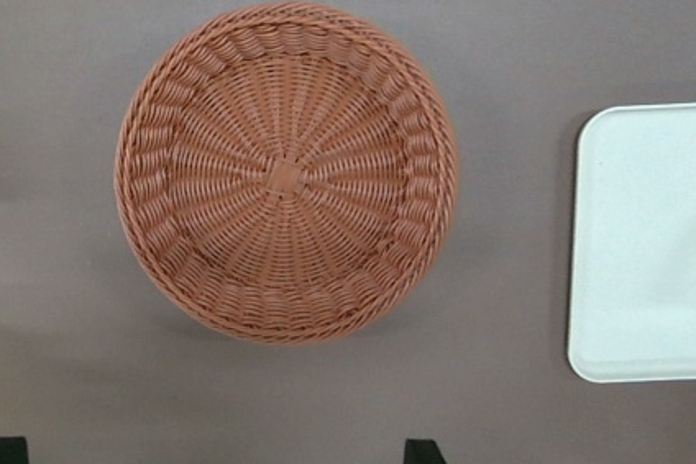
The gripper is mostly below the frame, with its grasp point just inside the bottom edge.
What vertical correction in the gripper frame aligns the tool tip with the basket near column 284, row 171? up: 0.048 metres
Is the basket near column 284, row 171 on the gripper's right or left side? right
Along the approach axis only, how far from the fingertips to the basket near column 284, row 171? 0.436 metres
